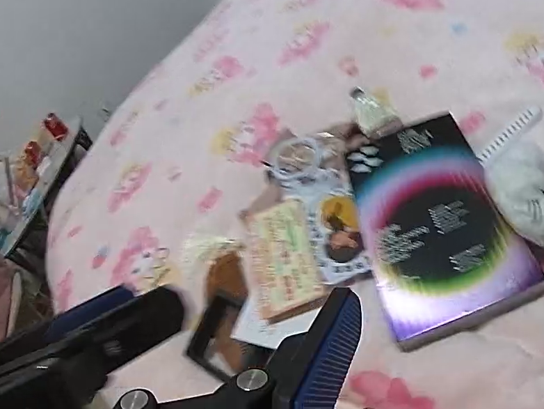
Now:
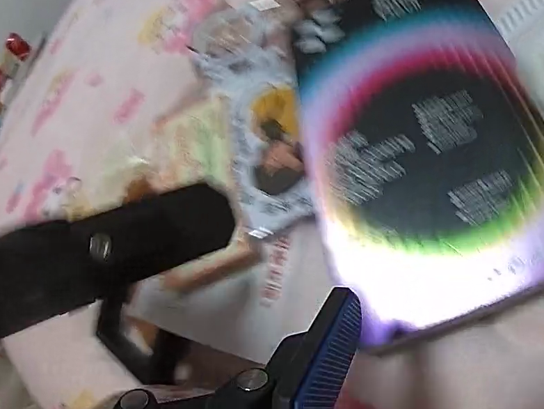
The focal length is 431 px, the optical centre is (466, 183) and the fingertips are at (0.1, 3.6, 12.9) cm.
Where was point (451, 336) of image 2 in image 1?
[452, 336]
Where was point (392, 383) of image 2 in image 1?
[415, 367]
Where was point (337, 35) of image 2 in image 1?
[377, 162]
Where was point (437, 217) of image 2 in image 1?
[442, 270]
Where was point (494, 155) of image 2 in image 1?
[475, 235]
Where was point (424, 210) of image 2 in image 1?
[435, 265]
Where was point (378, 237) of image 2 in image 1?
[408, 281]
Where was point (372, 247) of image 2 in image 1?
[405, 287]
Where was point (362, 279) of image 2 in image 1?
[398, 306]
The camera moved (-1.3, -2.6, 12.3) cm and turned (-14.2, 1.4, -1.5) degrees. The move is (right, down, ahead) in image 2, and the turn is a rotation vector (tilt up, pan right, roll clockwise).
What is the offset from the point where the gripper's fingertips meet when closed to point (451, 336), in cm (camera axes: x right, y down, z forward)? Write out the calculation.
Match in image 1: (452, 336)
Lens distortion: small
With the camera's turn undone = (452, 336) rotated by (14.2, -1.4, 1.5) degrees = (440, 223)
Shift in y = 223 - 336 = -113 px
Pixels from centre = 223 - 183 = 40 px
Depth = (focal length · move down - pixels from centre · move ahead) / shift = (431 · (-2.6) - 40 · 12.3) / (-113) = (-1120.6 - 492) / (-113) = -1612.6 / (-113) = 14.3 cm
Right of the camera ≈ -0.5 cm
Down from the camera ≈ 5.2 cm
From the fingertips = (right, down, depth) - fingertips = (-0.5, 5.2, 14.3) - (0.1, 3.6, 12.9) = (-0.6, 1.6, 1.4) cm
Between the fingers? no
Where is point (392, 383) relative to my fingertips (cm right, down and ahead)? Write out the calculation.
Match in image 1: (415, 367)
Lens distortion: noticeable, but triangulation still works here
With the camera's turn undone = (415, 367) rotated by (14.2, -1.4, 1.5) degrees = (405, 250)
Shift in y = 250 - 383 = -133 px
Pixels from centre = 250 - 183 = 67 px
Depth = (focal length · move down - pixels from centre · move ahead) / shift = (431 · (-2.6) - 67 · 12.3) / (-133) = (-1120.6 - 824.1) / (-133) = -1944.7 / (-133) = 14.6 cm
Right of the camera ≈ -2.8 cm
Down from the camera ≈ 7.4 cm
From the fingertips = (right, down, depth) - fingertips = (-2.8, 7.4, 14.6) - (0.1, 3.6, 12.9) = (-2.9, 3.8, 1.7) cm
Between the fingers? no
